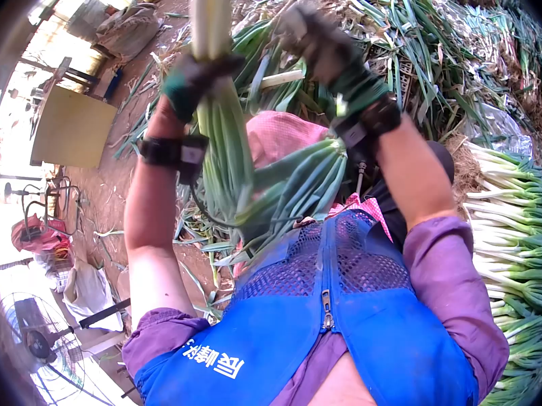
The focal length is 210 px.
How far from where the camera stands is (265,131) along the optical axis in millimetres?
436

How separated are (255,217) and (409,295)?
1.010ft

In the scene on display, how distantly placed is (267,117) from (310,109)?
25.6 centimetres

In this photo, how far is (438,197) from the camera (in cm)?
21.7

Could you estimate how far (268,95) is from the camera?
0.591 m

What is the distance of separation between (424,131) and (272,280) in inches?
38.53

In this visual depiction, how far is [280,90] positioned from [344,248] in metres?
0.528

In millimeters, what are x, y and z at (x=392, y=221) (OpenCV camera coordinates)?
(280, 41, 421)

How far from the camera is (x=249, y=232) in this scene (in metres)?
0.411

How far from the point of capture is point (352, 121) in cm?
22.2

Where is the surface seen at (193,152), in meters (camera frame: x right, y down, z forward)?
(-0.101, -0.067, 0.254)

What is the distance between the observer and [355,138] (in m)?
0.232

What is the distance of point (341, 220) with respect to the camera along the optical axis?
390mm

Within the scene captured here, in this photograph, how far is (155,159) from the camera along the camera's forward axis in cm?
23.5

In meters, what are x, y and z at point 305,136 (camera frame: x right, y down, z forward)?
(0.085, -0.164, 0.489)

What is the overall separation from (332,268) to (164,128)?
0.872 feet

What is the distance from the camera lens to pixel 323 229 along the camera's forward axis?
1.206ft
